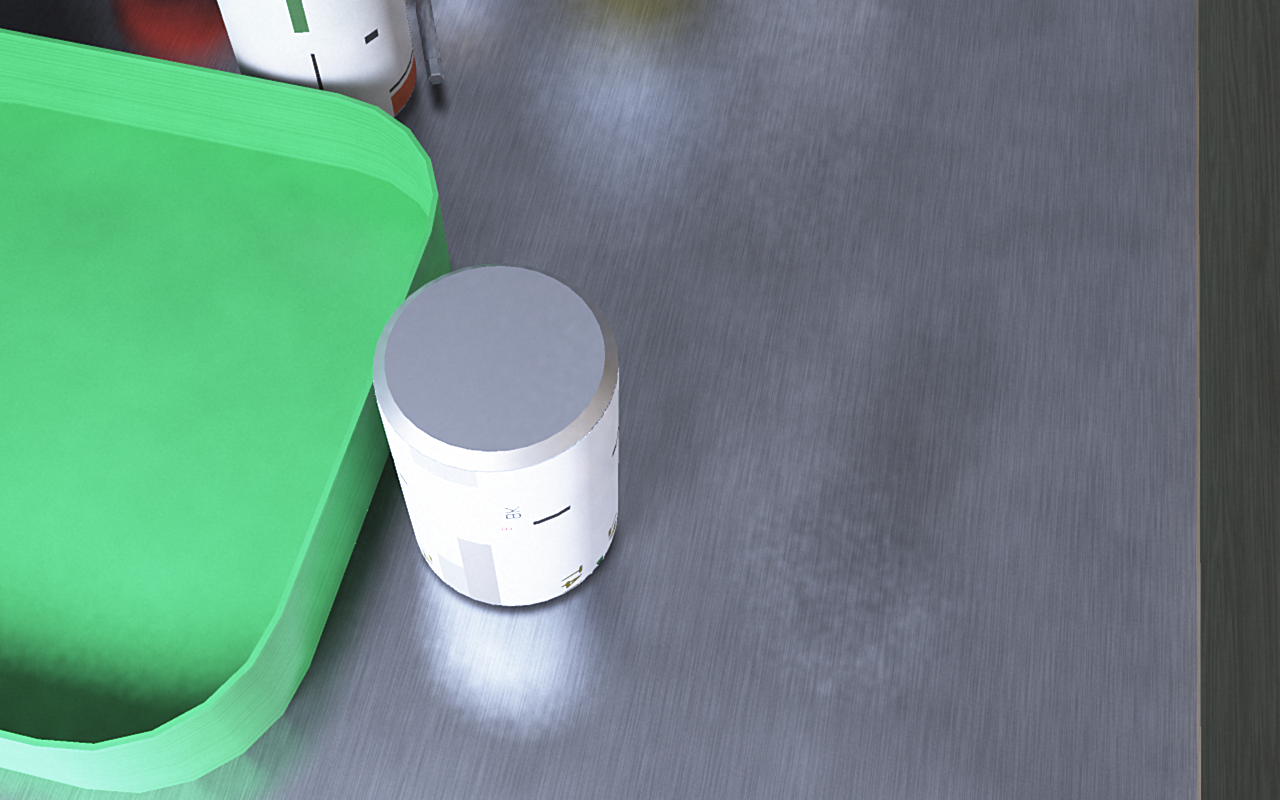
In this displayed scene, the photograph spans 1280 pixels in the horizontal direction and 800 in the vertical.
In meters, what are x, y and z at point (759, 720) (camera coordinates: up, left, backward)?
(-0.109, -0.041, -0.475)

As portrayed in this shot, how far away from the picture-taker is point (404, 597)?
0.49 metres

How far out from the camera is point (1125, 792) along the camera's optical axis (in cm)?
46.4

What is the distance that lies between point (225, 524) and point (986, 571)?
0.28 metres

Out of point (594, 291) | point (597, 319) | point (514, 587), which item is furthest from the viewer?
point (594, 291)

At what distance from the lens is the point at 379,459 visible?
0.51m

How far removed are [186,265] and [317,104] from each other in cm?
8.4

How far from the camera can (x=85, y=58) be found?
1.863 feet

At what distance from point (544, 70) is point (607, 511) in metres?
0.24

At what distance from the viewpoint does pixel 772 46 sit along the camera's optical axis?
0.63m

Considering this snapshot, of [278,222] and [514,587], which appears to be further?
[278,222]

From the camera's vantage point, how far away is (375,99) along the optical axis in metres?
0.59

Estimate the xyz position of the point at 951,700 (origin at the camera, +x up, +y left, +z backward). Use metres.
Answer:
(-0.103, -0.107, -0.479)

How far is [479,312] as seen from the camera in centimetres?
42.5

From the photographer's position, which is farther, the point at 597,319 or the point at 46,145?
the point at 46,145

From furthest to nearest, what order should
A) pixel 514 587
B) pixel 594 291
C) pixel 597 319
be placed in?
pixel 594 291
pixel 514 587
pixel 597 319

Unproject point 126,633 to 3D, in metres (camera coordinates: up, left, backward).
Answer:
(-0.081, 0.178, -0.484)

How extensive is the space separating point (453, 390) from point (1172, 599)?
0.27 meters

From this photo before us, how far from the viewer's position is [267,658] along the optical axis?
0.44 meters

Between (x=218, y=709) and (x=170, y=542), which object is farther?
(x=170, y=542)

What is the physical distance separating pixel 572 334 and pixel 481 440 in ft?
0.15

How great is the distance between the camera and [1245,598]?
1026 mm

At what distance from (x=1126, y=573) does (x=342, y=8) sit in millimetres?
362
